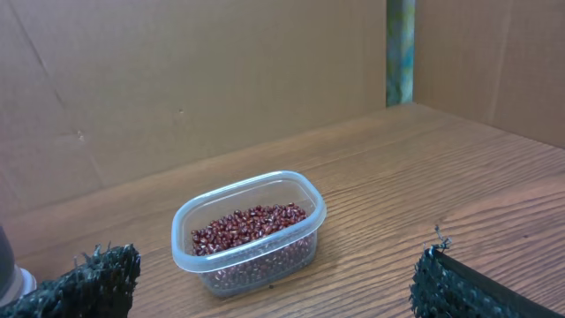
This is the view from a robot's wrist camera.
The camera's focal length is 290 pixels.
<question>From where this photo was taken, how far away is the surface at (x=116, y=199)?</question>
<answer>0.531 m</answer>
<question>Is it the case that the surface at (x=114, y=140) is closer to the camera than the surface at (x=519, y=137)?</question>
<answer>no</answer>
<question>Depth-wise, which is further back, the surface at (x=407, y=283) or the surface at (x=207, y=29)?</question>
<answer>the surface at (x=207, y=29)</answer>
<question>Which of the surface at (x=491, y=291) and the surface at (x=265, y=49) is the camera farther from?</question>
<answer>the surface at (x=265, y=49)</answer>
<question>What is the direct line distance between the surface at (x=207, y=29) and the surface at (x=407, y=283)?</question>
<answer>0.507 m</answer>
